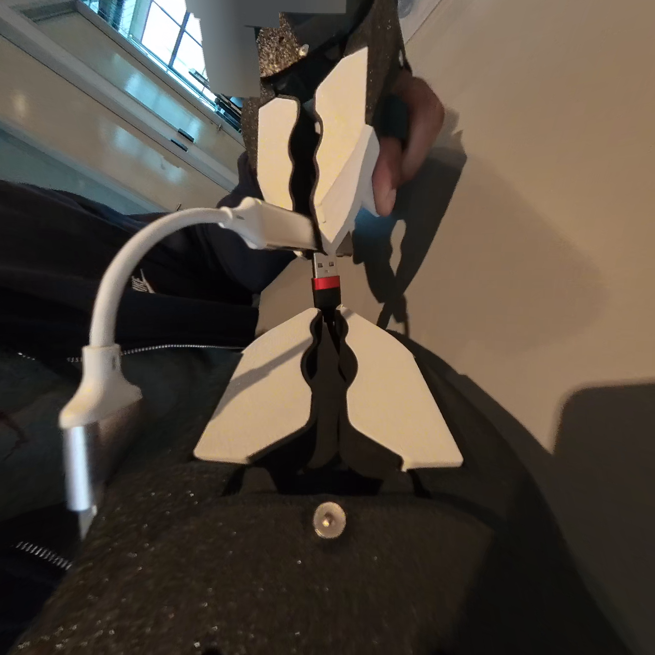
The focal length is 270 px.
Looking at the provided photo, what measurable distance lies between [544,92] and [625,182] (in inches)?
3.42

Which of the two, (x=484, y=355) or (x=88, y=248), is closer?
(x=484, y=355)

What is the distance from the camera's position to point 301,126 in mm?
141

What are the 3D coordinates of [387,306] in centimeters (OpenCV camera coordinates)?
(4.1, -1.4, 18.6)

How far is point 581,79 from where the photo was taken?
14.1 cm

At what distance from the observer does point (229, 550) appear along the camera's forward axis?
0.150 feet

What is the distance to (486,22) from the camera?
222 millimetres

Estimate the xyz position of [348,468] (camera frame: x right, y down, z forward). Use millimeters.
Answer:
(12, 82, 160)

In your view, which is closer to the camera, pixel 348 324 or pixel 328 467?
pixel 348 324

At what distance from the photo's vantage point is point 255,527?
4.9 centimetres

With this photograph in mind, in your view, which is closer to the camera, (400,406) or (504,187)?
(400,406)

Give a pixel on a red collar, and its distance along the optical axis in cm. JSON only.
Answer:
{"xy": [325, 280], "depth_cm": 13.3}

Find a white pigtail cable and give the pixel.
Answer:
(117, 283)

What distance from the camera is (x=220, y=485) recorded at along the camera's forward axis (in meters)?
0.06

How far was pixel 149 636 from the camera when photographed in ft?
0.12

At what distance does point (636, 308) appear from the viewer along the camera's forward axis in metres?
0.09

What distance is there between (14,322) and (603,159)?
353mm

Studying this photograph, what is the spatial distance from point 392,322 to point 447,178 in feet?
0.35

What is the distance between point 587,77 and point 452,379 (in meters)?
0.17
